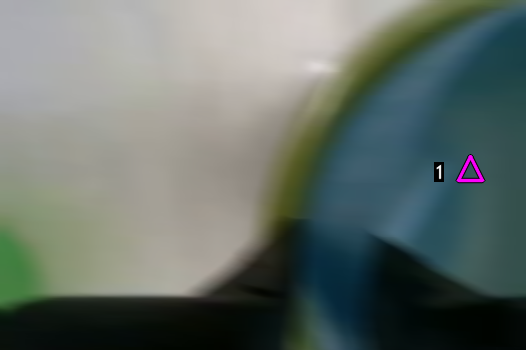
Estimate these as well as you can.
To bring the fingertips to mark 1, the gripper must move 7.0 cm right, 0.9 cm up and 4.1 cm forward.
